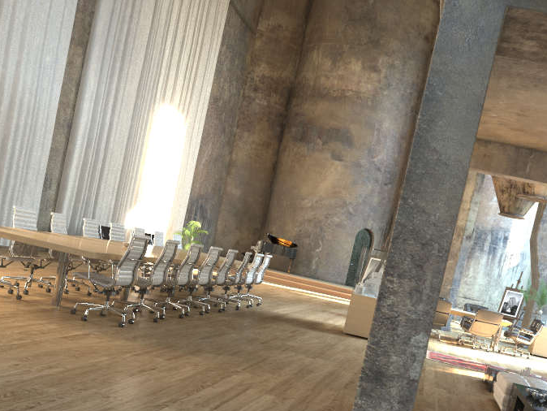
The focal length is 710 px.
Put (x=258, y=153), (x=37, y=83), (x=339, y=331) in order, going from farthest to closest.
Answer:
(x=258, y=153) > (x=37, y=83) > (x=339, y=331)

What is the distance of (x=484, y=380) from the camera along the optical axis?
30.7 ft

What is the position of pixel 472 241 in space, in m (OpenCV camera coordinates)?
(7.21, 1.27, 25.52)

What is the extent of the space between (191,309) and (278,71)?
1906 cm

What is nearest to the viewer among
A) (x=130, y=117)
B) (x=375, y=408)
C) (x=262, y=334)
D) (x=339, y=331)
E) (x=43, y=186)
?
(x=375, y=408)

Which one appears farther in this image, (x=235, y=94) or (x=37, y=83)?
(x=235, y=94)

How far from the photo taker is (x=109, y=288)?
8.30m

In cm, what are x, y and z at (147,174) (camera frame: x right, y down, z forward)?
(-350, -83, 2064)

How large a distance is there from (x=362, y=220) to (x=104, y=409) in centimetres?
2301

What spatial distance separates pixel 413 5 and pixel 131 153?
1347 cm

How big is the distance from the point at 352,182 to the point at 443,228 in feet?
71.3

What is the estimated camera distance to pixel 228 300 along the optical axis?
13007 millimetres

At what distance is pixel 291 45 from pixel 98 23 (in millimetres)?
13283

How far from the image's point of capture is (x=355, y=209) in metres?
26.9

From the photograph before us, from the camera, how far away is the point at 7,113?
14145 mm

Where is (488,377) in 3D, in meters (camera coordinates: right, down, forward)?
(2.87, 2.26, 9.12)

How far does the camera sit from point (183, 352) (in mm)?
7046

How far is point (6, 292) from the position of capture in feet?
28.5

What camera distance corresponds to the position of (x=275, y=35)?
2861cm

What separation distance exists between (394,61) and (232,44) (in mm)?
5991

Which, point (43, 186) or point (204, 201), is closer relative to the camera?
point (43, 186)

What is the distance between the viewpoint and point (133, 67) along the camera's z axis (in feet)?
61.4

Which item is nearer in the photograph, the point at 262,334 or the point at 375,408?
the point at 375,408
